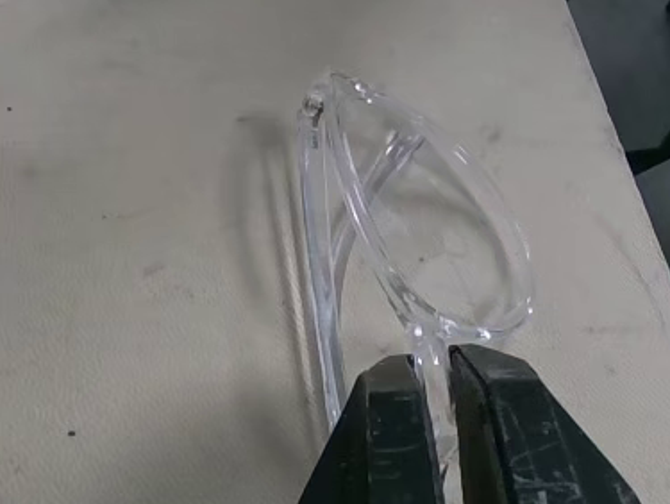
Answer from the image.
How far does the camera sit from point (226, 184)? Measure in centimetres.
14.1 centimetres or so.
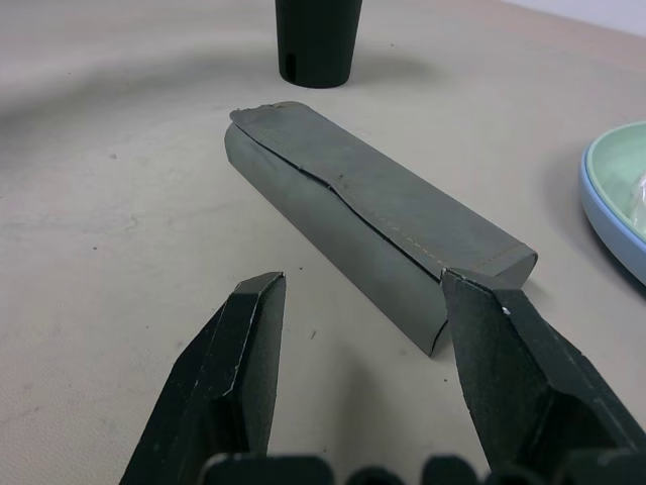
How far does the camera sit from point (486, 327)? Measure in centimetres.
7.8 centimetres or so.
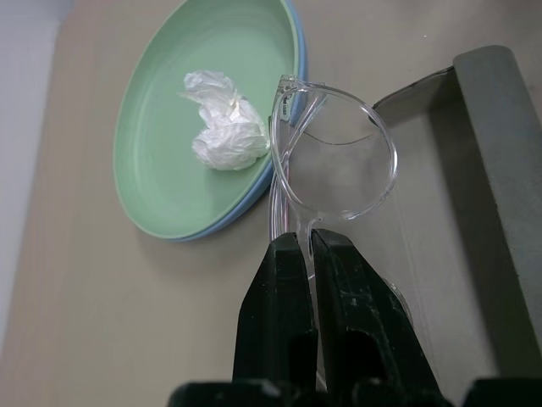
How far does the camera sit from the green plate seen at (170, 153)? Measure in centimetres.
27.8 centimetres or so.
